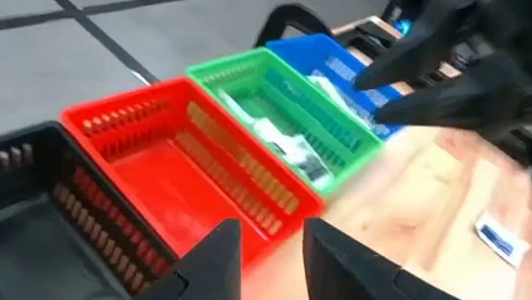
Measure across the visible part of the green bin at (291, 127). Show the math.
True span ≈ 15.4 cm
Edge pixels: (229, 56), (354, 168)
Span in the image = √((354 − 229)² + (168 − 56)²) = 168 px
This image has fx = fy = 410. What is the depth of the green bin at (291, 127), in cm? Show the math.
Distance from the camera = focal length × true span ÷ span in the image = 410 × 15.4 ÷ 168 = 37.6 cm
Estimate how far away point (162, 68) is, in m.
1.935
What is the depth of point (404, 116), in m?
0.249
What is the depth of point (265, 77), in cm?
41.2
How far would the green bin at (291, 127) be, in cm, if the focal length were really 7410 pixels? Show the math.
Distance from the camera = focal length × true span ÷ span in the image = 7410 × 15.4 ÷ 168 = 679.2 cm
